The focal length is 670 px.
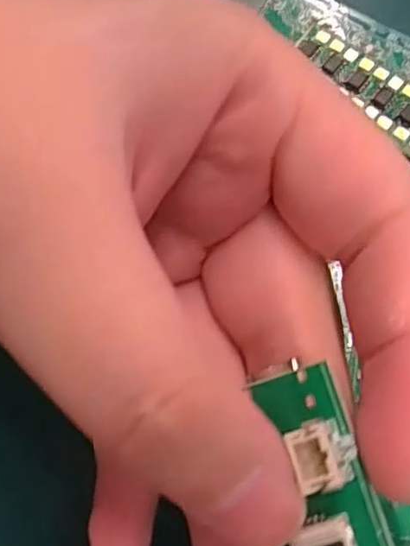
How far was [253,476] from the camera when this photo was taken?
8.6 centimetres

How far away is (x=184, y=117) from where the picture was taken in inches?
3.68

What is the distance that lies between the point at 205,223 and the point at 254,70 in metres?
0.026

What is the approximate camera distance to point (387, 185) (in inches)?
3.75

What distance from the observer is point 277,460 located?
8.8 cm

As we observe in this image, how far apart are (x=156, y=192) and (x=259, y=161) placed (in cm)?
1.6

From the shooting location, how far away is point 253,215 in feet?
0.352

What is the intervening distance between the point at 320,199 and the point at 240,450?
0.123 ft

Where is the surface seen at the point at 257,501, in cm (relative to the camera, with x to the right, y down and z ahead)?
(0.7, 3.0, 8.8)

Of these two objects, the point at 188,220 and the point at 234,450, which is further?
the point at 188,220

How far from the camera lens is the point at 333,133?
0.311 ft

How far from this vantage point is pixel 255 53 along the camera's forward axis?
94mm

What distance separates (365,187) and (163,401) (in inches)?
1.66

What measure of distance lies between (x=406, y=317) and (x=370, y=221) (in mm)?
15

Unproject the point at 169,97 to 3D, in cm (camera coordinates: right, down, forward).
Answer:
(-0.5, -2.4, 9.2)

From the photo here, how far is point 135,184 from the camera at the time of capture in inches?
3.71

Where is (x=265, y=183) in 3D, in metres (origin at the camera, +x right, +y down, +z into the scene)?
(0.009, -0.014, 0.101)

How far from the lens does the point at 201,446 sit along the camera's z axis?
3.23 inches
